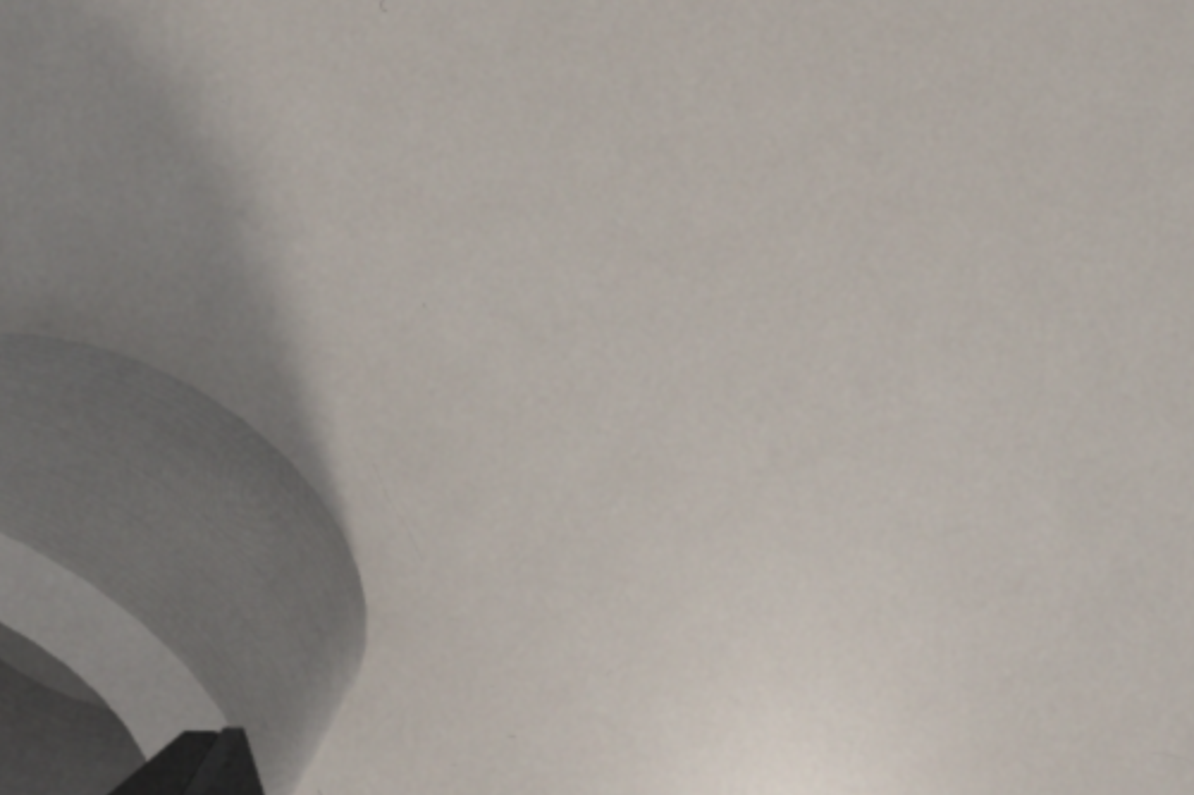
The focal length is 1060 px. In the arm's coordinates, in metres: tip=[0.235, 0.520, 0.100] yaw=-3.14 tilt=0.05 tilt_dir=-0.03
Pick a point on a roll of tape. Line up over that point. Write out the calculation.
Roll of tape: pixel (108, 578)
Where the gripper would land: (778, 381)
Error right in the picture ~ -0.097 m
Error up in the picture ~ -0.014 m
Picture right, in the arm's axes = (cos(yaw), sin(yaw)) = (cos(-3.14), sin(-3.14)) = (-1.000, -0.002)
Picture up, in the arm's axes = (-sin(yaw), cos(yaw)) = (0.002, -1.000)
Move = error right * picture right + error up * picture up = -0.097 * (-1.000, -0.002) + (-0.014) * (0.002, -1.000) = (0.097, 0.014) m
Target = tip + move = (0.235, 0.520) + (0.097, 0.014) = (0.332, 0.534) m
Distance to move = sqrt(0.097**2 + 0.014**2) = 0.098 m
Already lined up (within 0.02 m)? 0.098 >= 0.02, so no
